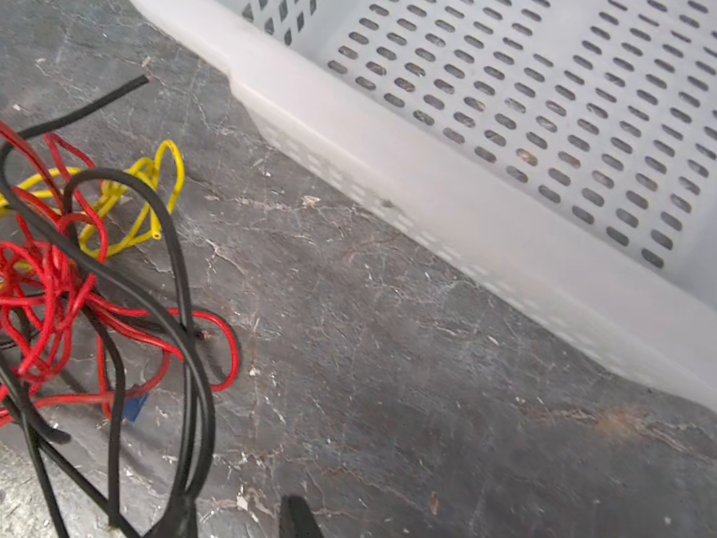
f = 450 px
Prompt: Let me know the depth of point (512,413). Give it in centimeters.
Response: 20.5

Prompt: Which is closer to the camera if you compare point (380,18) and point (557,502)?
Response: point (557,502)

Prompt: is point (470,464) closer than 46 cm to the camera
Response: Yes

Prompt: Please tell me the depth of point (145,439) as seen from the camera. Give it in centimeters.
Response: 16.8

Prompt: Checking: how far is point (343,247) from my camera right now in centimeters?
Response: 20.8

